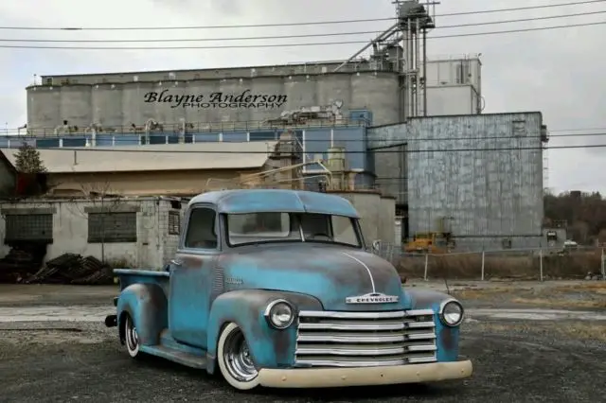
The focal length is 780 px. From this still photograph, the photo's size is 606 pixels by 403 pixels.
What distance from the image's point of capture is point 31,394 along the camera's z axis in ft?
25.3

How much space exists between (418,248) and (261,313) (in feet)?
158

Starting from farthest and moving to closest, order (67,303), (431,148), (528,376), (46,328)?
(431,148) > (67,303) > (46,328) > (528,376)

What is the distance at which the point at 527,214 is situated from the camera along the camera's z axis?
61.8m

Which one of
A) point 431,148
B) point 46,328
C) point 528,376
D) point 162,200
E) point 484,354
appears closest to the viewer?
point 528,376

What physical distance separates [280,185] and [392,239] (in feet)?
34.1

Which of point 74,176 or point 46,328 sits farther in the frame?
point 74,176

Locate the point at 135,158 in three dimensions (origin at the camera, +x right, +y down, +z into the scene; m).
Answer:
(-10.70, -2.76, 49.81)

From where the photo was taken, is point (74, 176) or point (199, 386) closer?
point (199, 386)

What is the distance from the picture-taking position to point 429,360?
7391 millimetres

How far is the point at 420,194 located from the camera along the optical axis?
6406 centimetres

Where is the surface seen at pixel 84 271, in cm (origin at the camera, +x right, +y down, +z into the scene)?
(-905, 289, 3225)

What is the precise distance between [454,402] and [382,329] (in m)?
0.98

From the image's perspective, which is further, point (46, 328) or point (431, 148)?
point (431, 148)

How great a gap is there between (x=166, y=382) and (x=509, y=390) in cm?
359

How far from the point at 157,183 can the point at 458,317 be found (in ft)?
138

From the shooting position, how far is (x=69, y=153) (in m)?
51.3

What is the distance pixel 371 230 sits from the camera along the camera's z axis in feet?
151

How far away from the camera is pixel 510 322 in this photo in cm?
1609

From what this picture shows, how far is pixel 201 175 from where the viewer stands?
48.2 metres

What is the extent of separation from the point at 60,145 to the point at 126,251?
43748 mm

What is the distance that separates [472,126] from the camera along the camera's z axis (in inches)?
2482

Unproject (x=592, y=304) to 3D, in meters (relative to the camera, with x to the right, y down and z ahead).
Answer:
(7.90, 2.81, 21.23)
